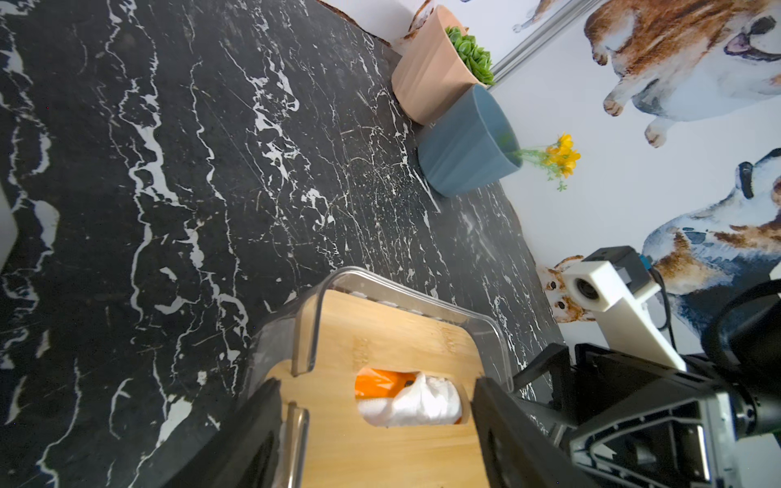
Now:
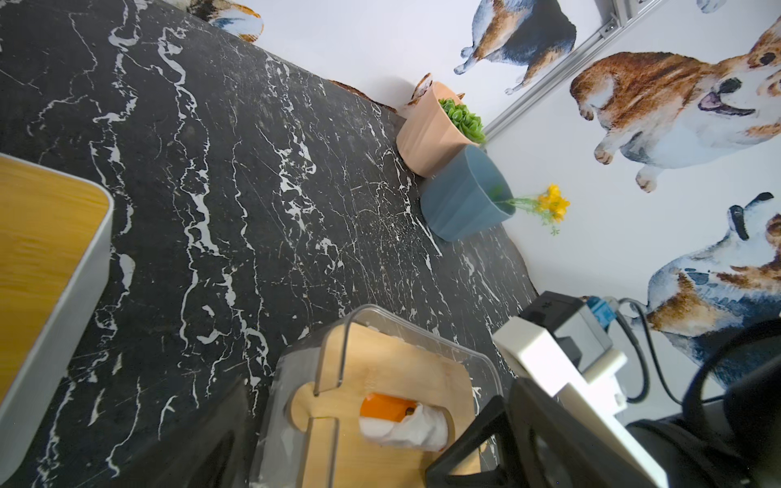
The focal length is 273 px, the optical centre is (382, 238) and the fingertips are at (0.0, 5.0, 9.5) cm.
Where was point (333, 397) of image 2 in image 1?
[318, 376]
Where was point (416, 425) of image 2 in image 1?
[420, 399]
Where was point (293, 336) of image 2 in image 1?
[277, 302]
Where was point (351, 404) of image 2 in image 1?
[342, 381]
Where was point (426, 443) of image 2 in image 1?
[436, 417]
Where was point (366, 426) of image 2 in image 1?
[362, 406]
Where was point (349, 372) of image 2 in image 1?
[334, 345]
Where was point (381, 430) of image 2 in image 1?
[376, 410]
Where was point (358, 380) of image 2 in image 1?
[348, 353]
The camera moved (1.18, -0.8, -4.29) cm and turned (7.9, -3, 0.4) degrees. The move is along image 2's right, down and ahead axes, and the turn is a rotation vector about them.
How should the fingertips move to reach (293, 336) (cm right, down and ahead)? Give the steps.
In image 1: (277, 302)
Lens distortion: small
Without the rotation = (277, 302) rotated by (-7.9, 3, -0.4) degrees = (290, 342)
Disparity in y = 342 − 336 = 6 px, too small to triangulate
Depth ≈ 26.1 cm
Right of the camera ≈ -8.5 cm
Down from the camera ≈ 8.8 cm
Offset = (right, down, depth) − fingertips = (-8.5, 8.8, 26.1) − (0.0, 5.0, 9.5) = (-8.5, 3.8, 16.6) cm
Between the fingers? no
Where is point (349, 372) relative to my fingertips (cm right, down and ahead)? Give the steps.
In image 1: (334, 345)
Lens distortion: small, but non-square pixels can throw off triangulation
Depth ≈ 19.4 cm
Right of the camera ≈ -2.3 cm
Down from the camera ≈ 8.9 cm
Offset = (right, down, depth) − fingertips = (-2.3, 8.9, 19.4) − (0.0, 5.0, 9.5) = (-2.3, 3.9, 9.9) cm
Between the fingers? no
